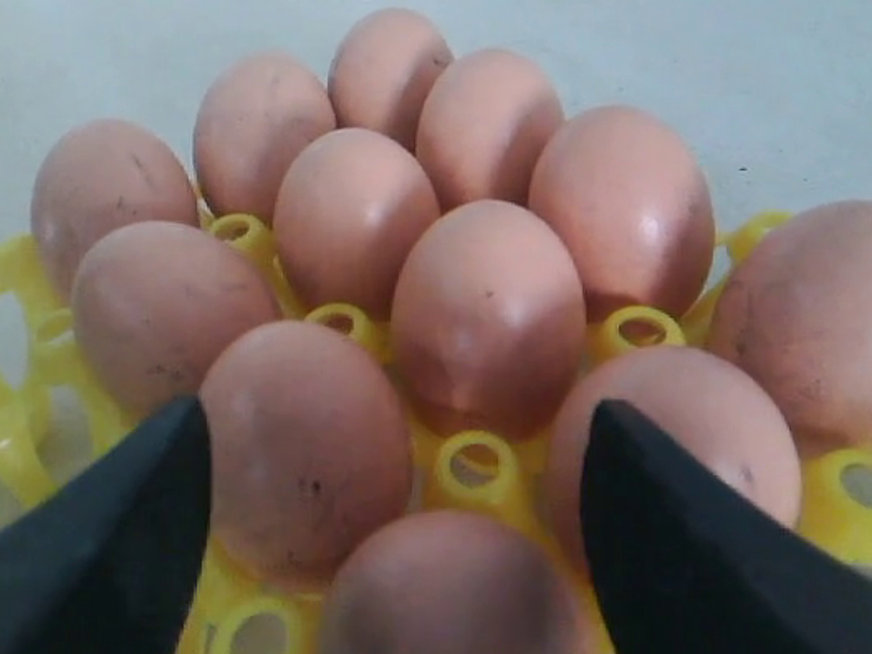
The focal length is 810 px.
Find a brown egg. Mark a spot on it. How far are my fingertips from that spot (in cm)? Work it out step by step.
Where the fingertips would meet: pixel (401, 453), depth ≈ 12.0 cm
Brown egg: pixel (108, 176), depth ≈ 20.6 cm
Forward = object depth - fingertip depth = 20.6 - 12.0 = 8.6 cm
Right of the fingertips ≈ -7.4 cm
Down from the fingertips ≈ -4.7 cm
Straight-line distance = sqrt(forward^2 + right^2 + down^2) = sqrt(8.6^2 + (-7.4)^2 + (-4.7)^2) = 12.3 cm
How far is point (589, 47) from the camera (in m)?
0.356
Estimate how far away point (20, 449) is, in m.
0.196
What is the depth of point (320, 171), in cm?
19.2
